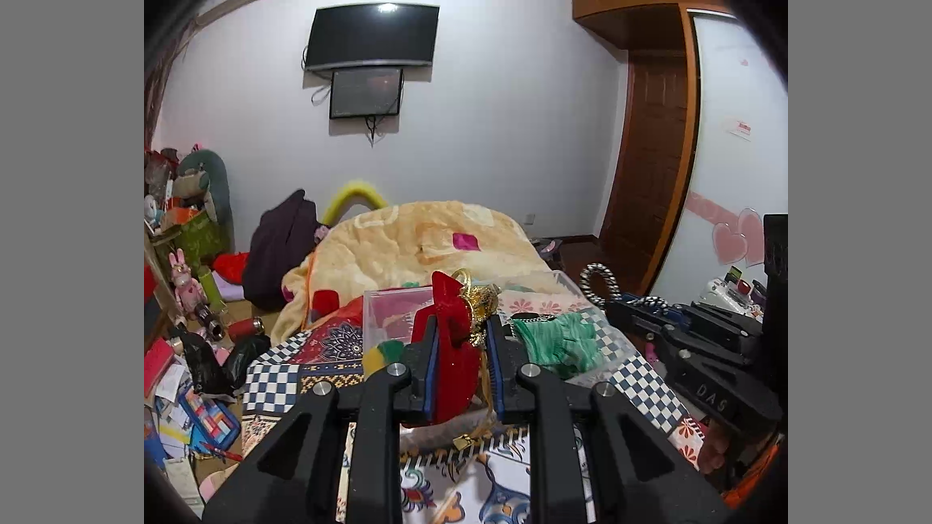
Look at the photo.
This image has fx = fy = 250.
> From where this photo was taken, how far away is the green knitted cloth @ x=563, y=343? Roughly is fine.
The depth is 21 cm.
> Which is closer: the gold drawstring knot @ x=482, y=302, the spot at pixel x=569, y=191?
The gold drawstring knot @ x=482, y=302 is nearer.
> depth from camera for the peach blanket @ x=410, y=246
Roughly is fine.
72 cm.
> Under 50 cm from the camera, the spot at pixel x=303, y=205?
no
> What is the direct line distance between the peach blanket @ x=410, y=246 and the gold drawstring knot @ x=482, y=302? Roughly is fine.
Close to 62 cm.
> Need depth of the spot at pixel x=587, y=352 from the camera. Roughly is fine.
Its depth is about 22 cm.
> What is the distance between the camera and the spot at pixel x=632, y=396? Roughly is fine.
Depth: 22 cm.
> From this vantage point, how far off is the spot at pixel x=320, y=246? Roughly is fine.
67 cm.
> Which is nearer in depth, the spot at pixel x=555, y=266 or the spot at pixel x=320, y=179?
That would be the spot at pixel x=320, y=179.
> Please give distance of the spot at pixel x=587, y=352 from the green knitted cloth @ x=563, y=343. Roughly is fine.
roughly 4 cm
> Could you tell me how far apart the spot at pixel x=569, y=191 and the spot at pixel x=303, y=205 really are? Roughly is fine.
Roughly 192 cm in a straight line.
